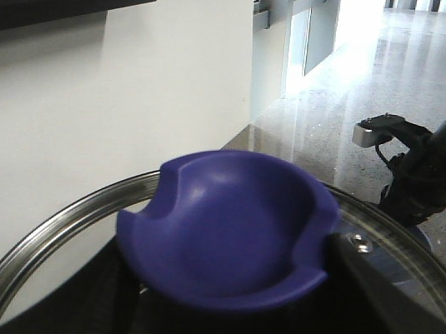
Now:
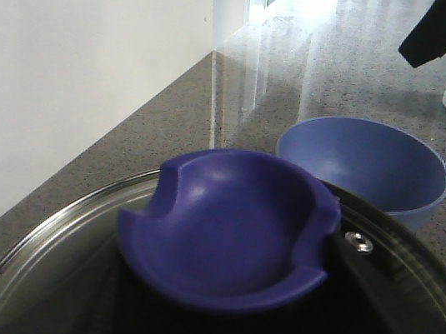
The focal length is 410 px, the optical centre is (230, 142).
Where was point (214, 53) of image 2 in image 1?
[251, 126]
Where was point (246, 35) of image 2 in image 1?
[279, 108]
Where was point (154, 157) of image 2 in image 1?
hidden
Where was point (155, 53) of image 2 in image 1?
[200, 132]
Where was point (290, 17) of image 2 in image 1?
[321, 90]
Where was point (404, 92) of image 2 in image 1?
hidden
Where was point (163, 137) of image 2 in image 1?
hidden
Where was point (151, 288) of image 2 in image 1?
on the gripper
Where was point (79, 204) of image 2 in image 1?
moved
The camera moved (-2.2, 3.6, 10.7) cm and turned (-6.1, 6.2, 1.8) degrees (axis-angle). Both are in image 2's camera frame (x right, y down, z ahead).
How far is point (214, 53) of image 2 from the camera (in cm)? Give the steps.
In image 1: (251, 126)
Lens distortion: small
With the camera's turn undone = (251, 126) rotated by (6.1, -6.2, -1.8) degrees = (205, 82)
Shift in y = 82 − 53 = 29 px
Pixels from centre = 82 − 142 = -60 px
Depth = (focal length × move down − pixels from centre × move ahead) / shift = (410 × 3.6 − (-60) × 10.7) / 29 = (1476 − (-642)) / 29 = 2118 / 29 = 73.0 cm
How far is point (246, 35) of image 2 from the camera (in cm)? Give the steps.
In image 1: (279, 108)
Lens distortion: small
With the camera's turn undone = (279, 108) rotated by (6.1, -6.2, -1.8) degrees = (233, 63)
Shift in y = 63 − 35 = 28 px
Pixels from centre = 63 − 142 = -79 px
Depth = (focal length × move down − pixels from centre × move ahead) / shift = (410 × 3.6 − (-79) × 10.7) / 28 = (1476 − (-845.3)) / 28 = 2321.3 / 28 = 82.9 cm
